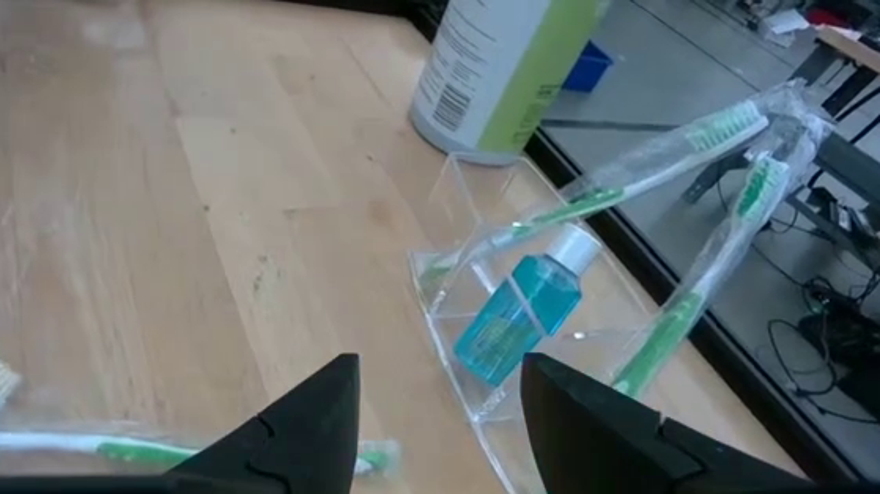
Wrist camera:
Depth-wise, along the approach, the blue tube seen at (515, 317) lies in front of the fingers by 5.5 inches.
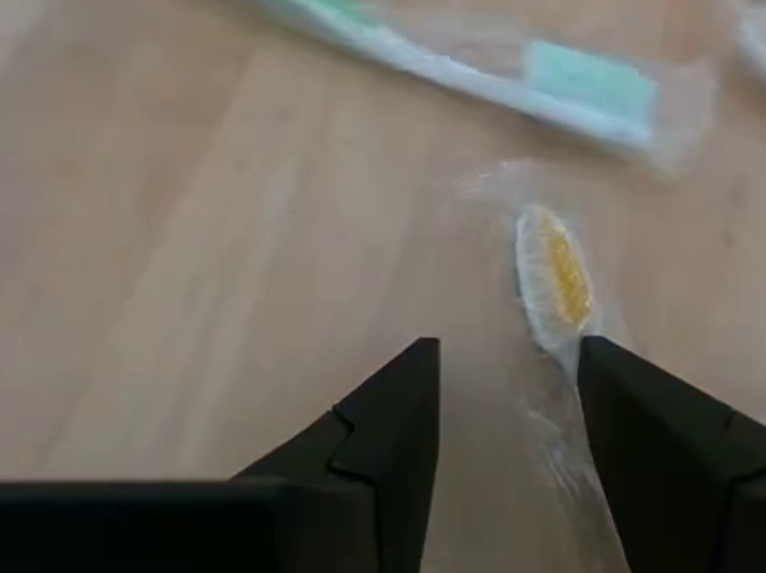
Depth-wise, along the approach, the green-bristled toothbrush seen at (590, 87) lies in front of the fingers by 1.4 inches.
